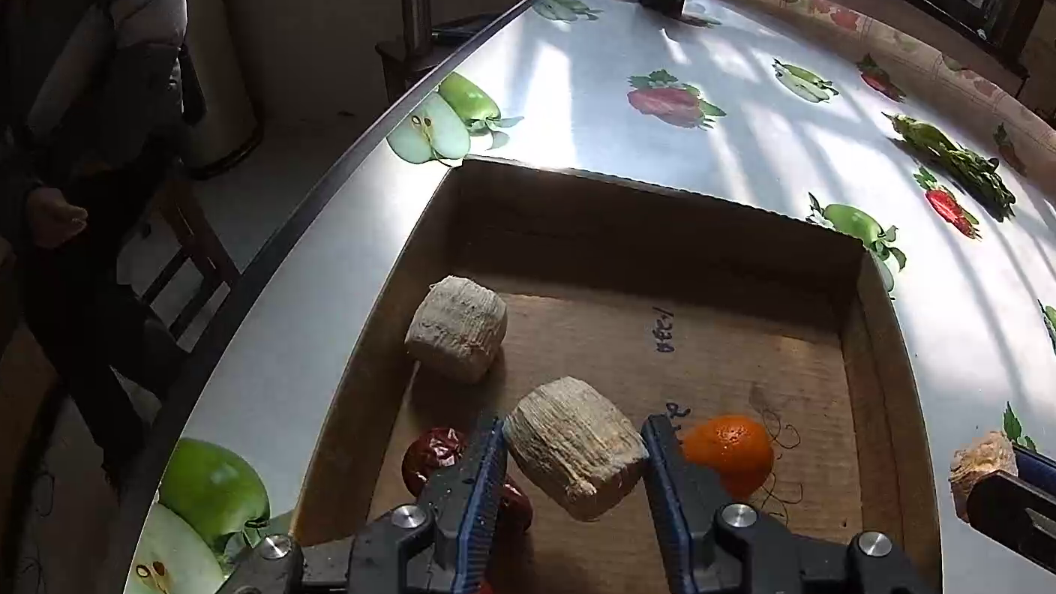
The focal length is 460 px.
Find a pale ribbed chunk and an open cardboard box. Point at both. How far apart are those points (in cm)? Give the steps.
Pale ribbed chunk: pixel (577, 447), depth ≈ 9.9 cm
Open cardboard box: pixel (869, 342), depth ≈ 17.9 cm
Gap in the image plane ≈ 13.5 cm
Depth gap = 17.9 - 9.9 = 8.0 cm
Distance = √(gap in the image plane² + depth gap²) = √(13.5² + 8.0²) = 15.7 cm
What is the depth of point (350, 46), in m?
1.243
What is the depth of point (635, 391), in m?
0.174
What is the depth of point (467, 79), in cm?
26.9
